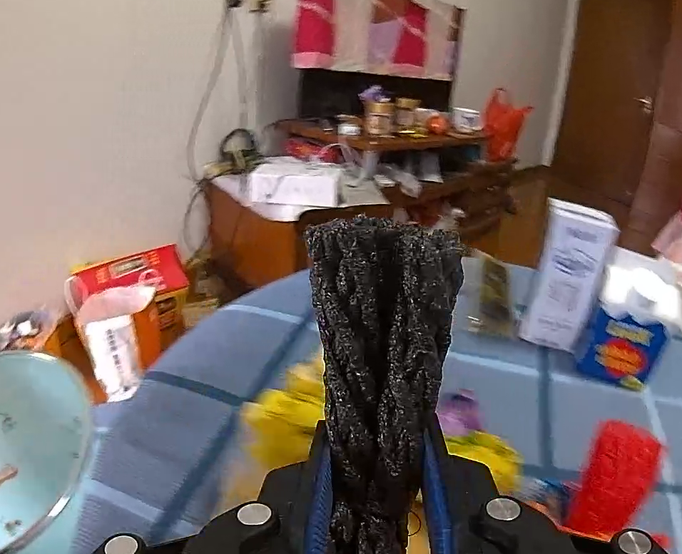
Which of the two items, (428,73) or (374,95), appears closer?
(374,95)

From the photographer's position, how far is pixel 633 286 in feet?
0.99

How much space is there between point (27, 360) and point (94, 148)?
1.06 metres

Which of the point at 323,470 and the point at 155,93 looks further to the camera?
the point at 155,93

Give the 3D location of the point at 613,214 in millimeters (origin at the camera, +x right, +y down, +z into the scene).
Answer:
(2131, -542, 2997)

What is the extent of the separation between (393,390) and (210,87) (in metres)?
1.50

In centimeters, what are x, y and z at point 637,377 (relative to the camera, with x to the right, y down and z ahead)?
(26.3, 8.4, 32.1)

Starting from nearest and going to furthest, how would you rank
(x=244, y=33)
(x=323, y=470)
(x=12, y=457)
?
(x=323, y=470) → (x=12, y=457) → (x=244, y=33)

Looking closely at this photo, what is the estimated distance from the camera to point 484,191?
2015mm

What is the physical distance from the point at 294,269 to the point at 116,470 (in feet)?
3.54

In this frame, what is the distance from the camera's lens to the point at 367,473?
9.6cm

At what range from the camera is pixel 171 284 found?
1.21 meters

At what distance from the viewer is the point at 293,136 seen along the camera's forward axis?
5.199 feet

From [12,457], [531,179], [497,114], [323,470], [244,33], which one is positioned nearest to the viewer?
[323,470]

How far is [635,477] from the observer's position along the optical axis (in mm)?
158

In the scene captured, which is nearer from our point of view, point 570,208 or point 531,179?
point 570,208

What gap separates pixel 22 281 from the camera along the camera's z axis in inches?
44.01

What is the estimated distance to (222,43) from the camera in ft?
4.30

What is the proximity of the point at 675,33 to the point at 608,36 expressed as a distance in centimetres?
85.3

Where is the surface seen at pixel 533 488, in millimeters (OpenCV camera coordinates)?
(122, 133, 238)

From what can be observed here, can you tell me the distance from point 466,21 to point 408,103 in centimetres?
112.4

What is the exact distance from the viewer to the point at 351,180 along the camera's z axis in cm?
133.2

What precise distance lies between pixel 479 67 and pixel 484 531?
2848mm
